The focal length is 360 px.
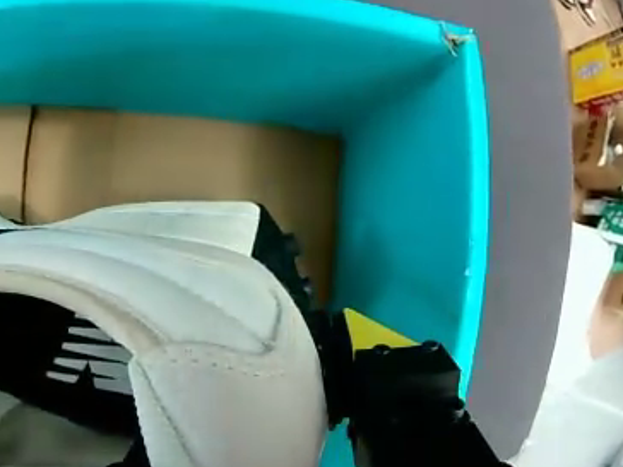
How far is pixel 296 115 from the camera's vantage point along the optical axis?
0.633ft

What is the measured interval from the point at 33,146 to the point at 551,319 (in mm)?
453

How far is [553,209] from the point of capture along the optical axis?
27.8cm

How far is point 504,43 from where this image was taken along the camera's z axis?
253 millimetres

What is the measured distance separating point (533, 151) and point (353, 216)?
0.188 m

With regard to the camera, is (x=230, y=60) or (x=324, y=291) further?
(x=324, y=291)

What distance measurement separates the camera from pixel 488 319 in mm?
271

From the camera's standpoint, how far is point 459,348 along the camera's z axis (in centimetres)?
10.2

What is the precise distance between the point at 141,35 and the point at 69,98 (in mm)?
116

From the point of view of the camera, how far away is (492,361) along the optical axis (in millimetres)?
278

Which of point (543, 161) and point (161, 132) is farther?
point (543, 161)

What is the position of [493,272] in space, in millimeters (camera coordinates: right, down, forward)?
(147, 37, 268)

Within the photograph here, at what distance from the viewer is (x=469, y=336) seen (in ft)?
0.334

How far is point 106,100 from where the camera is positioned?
17.3cm

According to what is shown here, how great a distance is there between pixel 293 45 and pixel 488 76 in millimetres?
223

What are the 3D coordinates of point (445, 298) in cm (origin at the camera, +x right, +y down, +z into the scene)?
(4.3, 2.2, 11.0)

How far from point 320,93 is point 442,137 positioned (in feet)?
0.212

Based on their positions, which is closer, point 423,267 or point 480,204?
point 480,204

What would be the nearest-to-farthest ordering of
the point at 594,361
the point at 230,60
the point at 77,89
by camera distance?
1. the point at 230,60
2. the point at 77,89
3. the point at 594,361

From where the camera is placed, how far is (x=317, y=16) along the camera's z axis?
3.35 inches

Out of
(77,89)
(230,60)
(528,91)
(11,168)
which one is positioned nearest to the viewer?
(230,60)

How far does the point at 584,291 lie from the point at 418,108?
0.951 m

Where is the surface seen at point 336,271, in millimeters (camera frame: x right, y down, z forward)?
(16, 24, 232)
